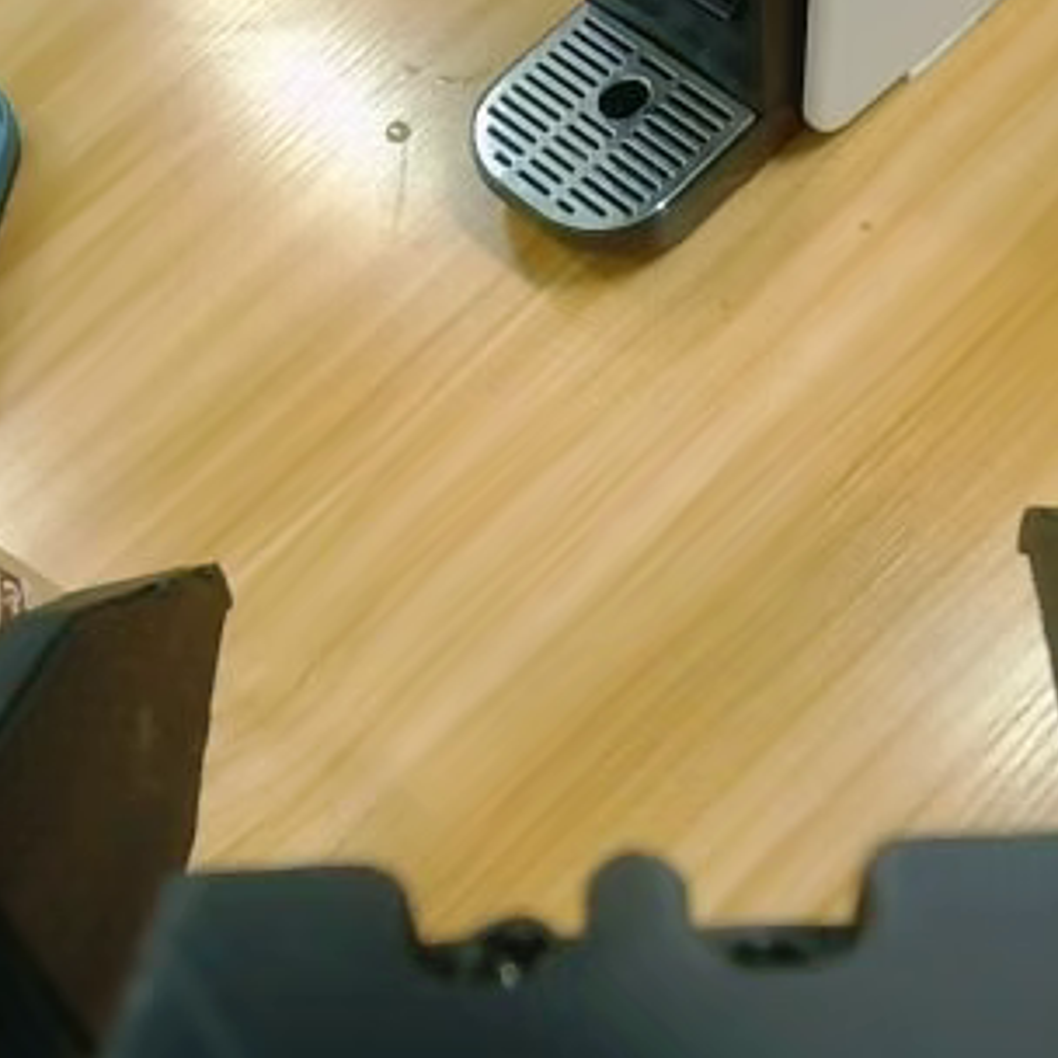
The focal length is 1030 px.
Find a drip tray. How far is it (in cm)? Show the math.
Position in the image: (593, 133)
Edge pixels: (525, 208), (669, 56)
Size in the image = √((669 - 525)² + (208 - 56)²) = 209 px
Actual size ≈ 7.6 cm
Depth = focal length × actual size / size in the image = 1030 × 7.6 / 209 = 37.5 cm
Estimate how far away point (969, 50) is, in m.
0.376
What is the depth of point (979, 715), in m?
0.303
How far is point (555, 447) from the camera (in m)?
0.346
